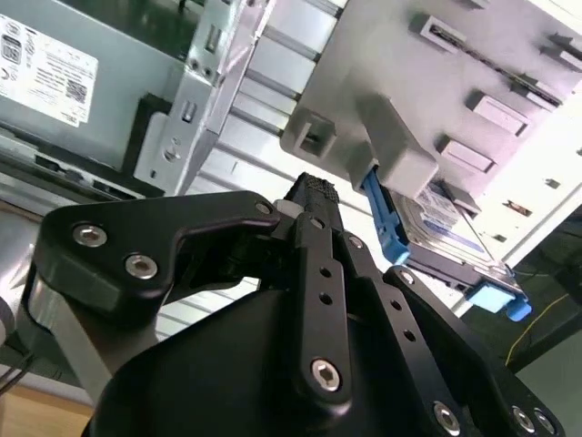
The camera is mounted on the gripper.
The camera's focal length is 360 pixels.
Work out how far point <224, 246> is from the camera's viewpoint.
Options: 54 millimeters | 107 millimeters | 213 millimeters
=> 107 millimeters
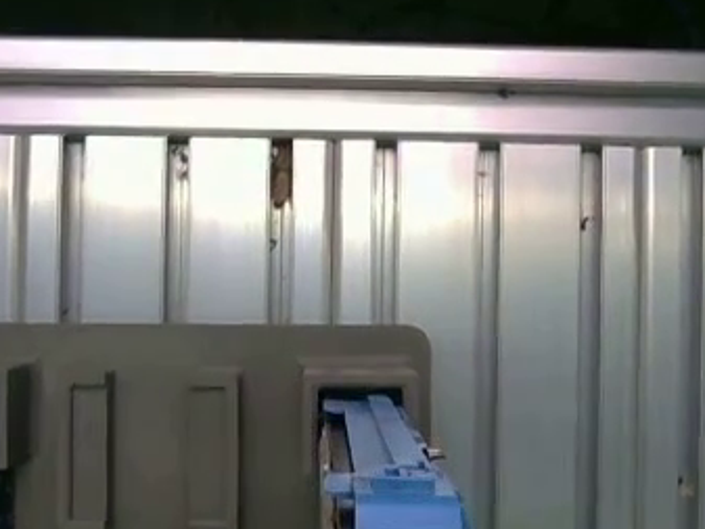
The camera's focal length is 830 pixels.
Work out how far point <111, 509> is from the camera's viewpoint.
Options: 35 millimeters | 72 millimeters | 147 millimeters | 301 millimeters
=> 301 millimeters
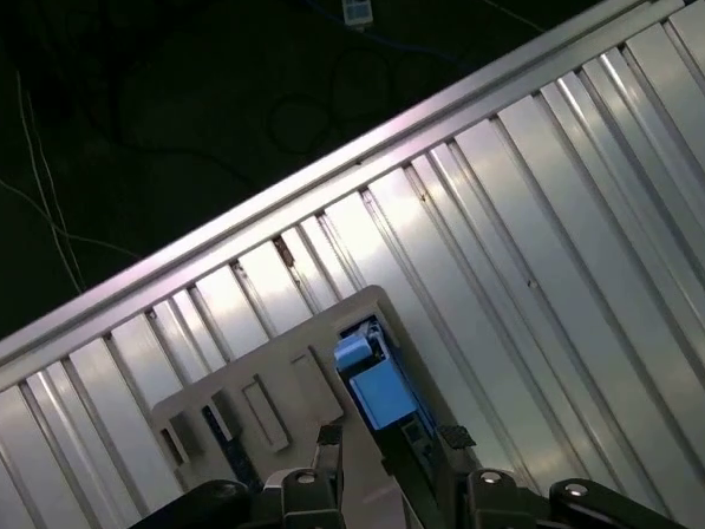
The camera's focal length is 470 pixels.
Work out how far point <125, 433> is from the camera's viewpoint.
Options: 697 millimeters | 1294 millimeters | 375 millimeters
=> 375 millimeters
